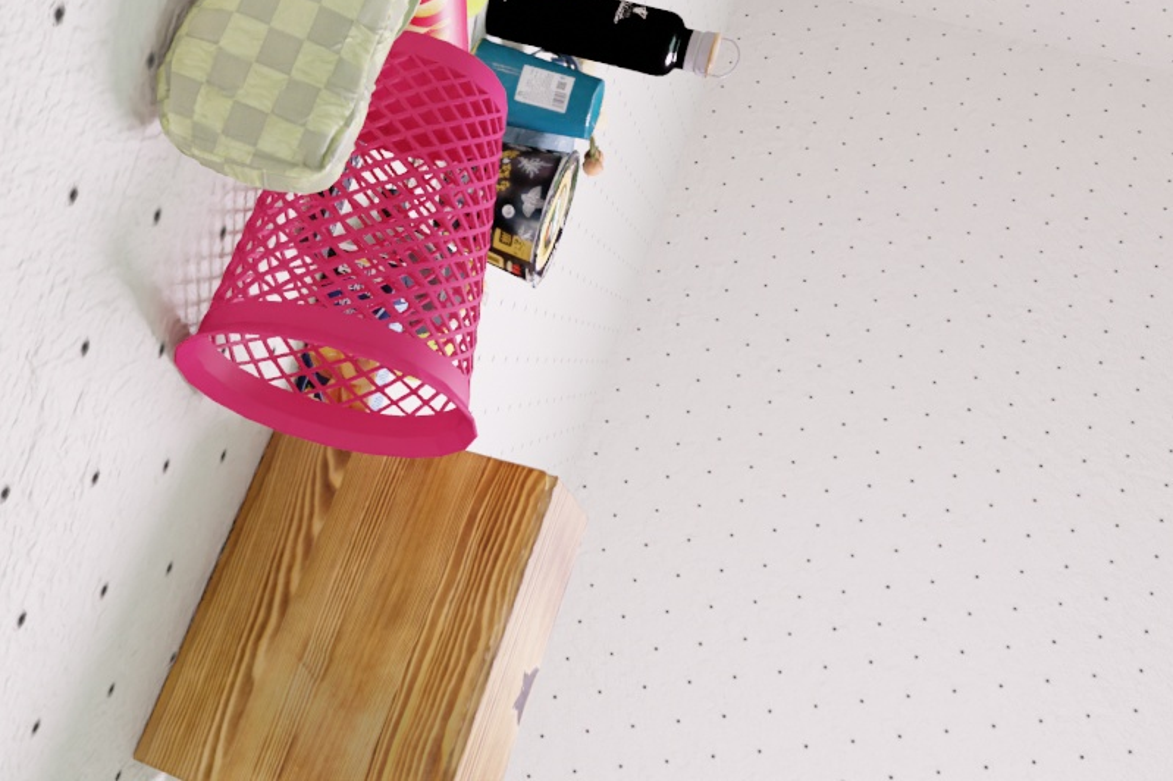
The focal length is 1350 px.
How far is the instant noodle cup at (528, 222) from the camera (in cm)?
128.2
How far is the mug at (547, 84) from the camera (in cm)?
125.3
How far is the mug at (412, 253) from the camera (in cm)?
109.1
